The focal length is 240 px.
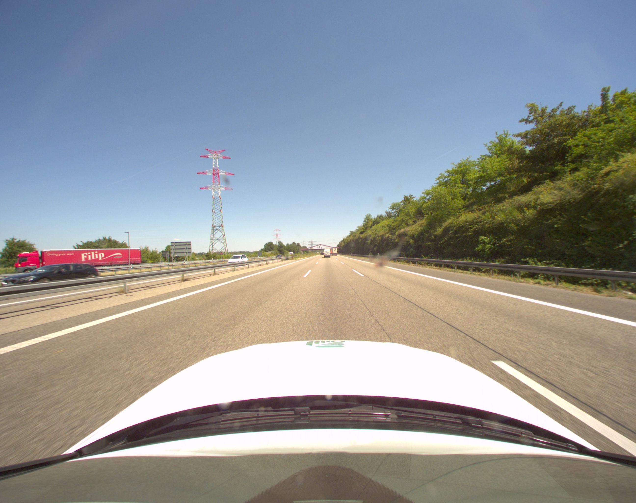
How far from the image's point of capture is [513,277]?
507 inches

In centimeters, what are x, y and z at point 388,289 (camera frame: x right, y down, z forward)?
(266, 157, 955)

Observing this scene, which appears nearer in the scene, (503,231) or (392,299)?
(392,299)

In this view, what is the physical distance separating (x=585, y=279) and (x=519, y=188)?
53.4 ft

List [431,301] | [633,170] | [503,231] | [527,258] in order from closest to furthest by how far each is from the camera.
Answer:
[431,301] → [633,170] → [527,258] → [503,231]

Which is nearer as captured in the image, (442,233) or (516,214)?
(516,214)

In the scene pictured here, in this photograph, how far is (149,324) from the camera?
204 inches

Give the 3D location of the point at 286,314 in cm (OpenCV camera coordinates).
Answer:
(-89, 159, 590)

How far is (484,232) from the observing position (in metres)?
19.0

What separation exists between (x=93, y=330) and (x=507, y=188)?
32743 millimetres

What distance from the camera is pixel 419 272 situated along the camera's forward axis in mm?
17246

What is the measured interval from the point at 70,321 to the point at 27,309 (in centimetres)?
345

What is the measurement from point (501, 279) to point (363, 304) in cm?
956

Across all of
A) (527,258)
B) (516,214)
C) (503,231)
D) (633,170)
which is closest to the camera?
(633,170)

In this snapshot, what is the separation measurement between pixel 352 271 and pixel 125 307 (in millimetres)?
15157

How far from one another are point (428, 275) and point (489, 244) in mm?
6510

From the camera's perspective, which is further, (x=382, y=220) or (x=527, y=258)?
(x=382, y=220)

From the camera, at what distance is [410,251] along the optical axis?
34.6 m

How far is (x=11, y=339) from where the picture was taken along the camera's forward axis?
440cm

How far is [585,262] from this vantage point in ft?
35.9

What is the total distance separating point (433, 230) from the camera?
94.6ft

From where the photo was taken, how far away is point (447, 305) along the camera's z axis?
6.61 metres

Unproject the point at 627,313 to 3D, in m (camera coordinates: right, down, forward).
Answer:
(7.12, 1.45, 5.56)
